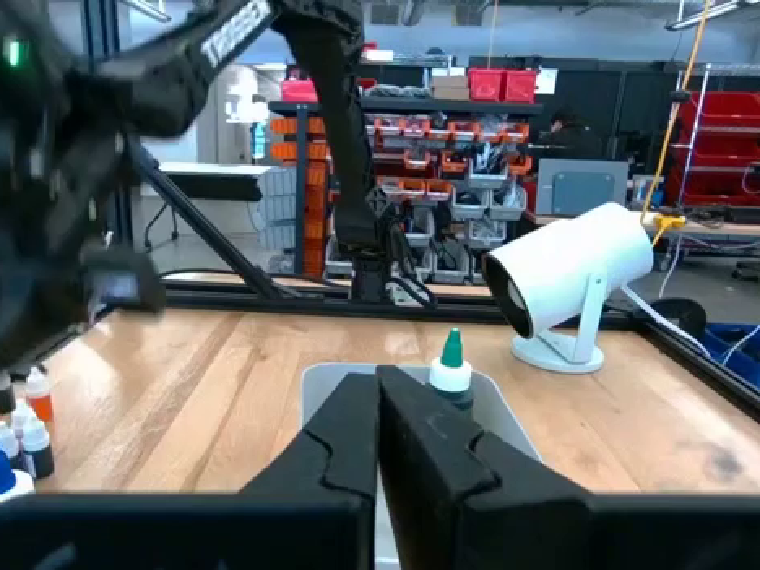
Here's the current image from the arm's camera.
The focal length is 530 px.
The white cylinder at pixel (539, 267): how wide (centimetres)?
About 8.6 centimeters.
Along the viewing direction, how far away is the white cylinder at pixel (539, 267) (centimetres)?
Depth: 55.6 centimeters.
